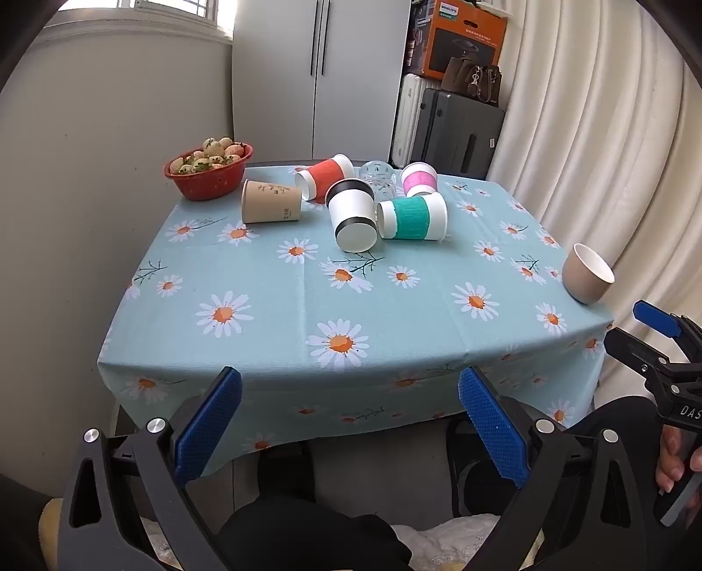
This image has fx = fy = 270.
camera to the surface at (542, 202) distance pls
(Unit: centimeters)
The surface at (542, 202) sits about 95.3 centimeters away.
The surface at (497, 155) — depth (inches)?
Somewhere near 44.2 inches.
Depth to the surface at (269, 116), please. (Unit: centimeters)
Maybe 132.5 centimeters.
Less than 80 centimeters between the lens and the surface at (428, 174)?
yes
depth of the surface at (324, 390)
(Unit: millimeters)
The camera is 269 millimeters from the surface at (324, 390).
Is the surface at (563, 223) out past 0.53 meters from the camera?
yes
